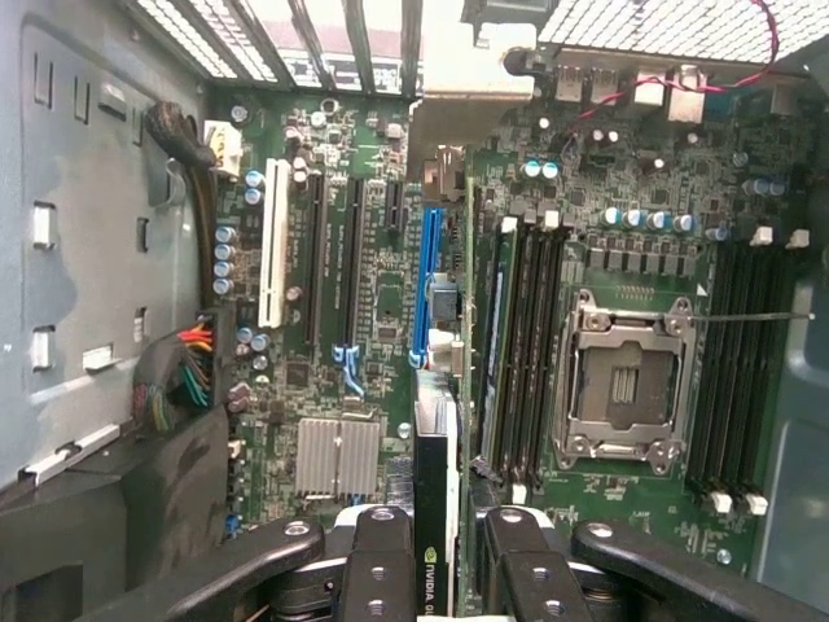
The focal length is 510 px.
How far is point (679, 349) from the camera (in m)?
0.28
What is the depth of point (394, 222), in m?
0.27
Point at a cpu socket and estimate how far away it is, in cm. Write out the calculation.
Pixel: (626, 362)
Edges: (617, 458), (629, 311)
Size in the image = sqrt((629 - 617)**2 + (458 - 311)**2) = 147 px
True size ~ 8.3 cm
Depth = focal length * true size / size in the image = 510 * 8.3 / 147 = 28.8 cm
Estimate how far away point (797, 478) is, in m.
0.28
